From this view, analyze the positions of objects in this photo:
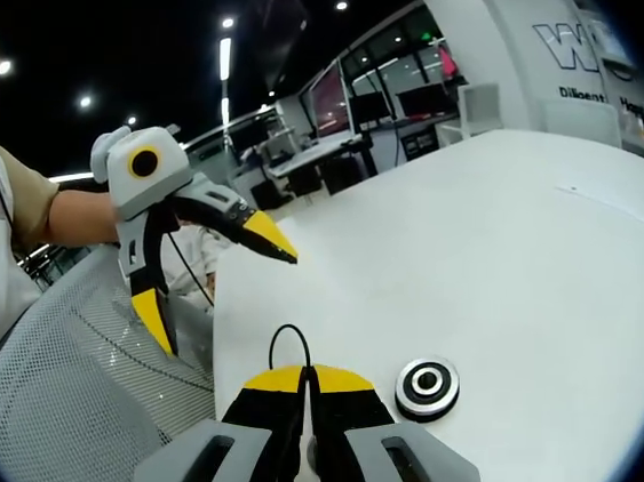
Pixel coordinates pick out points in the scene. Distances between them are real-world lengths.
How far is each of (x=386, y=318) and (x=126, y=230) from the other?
0.796 ft

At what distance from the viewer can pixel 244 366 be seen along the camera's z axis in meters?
0.204

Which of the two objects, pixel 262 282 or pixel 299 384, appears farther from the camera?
pixel 262 282

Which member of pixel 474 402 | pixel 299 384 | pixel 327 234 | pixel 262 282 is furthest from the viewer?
pixel 327 234

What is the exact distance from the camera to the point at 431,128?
1.754 m

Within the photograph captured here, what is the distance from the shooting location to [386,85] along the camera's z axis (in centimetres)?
321.7

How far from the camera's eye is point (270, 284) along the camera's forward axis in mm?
324

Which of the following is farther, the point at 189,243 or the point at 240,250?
the point at 189,243

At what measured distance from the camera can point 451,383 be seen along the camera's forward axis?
0.370 ft

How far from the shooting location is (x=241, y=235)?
0.582ft

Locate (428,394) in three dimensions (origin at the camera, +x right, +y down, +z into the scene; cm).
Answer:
(6.4, 9.0, 11.1)

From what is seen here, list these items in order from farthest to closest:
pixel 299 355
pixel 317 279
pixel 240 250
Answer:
pixel 240 250 > pixel 317 279 > pixel 299 355

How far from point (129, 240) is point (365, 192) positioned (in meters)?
0.470

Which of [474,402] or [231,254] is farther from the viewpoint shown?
[231,254]

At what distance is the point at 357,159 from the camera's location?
1.939m

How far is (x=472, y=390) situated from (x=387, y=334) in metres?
0.090

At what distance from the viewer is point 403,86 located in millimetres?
2970

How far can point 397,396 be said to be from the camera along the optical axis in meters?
0.122

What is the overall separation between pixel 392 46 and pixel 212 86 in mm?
2783

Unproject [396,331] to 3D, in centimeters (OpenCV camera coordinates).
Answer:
(6.3, 7.6, 18.7)

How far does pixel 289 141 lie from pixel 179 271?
332.2 centimetres

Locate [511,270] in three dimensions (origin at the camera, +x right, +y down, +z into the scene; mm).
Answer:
(190, 28, 185)

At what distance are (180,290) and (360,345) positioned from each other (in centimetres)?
76.0
